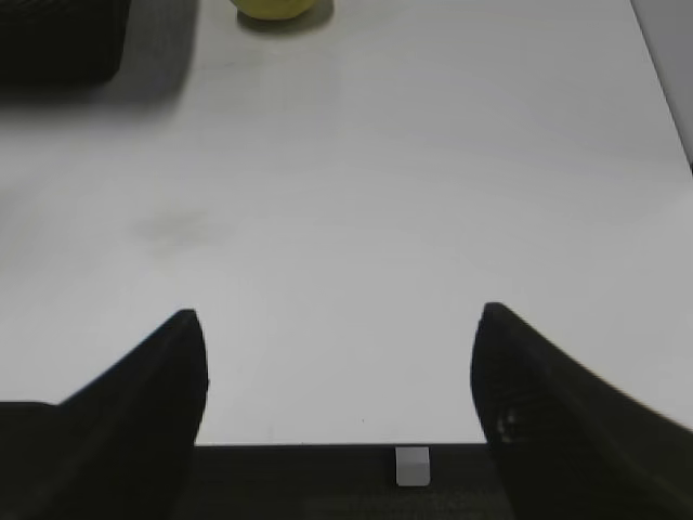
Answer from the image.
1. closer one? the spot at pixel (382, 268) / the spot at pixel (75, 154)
The spot at pixel (382, 268).
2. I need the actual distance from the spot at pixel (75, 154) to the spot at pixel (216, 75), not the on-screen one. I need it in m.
0.137 m.
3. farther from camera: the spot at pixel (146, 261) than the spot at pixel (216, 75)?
No.
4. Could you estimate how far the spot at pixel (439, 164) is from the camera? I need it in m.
0.422 m.
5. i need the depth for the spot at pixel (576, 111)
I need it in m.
0.444 m.
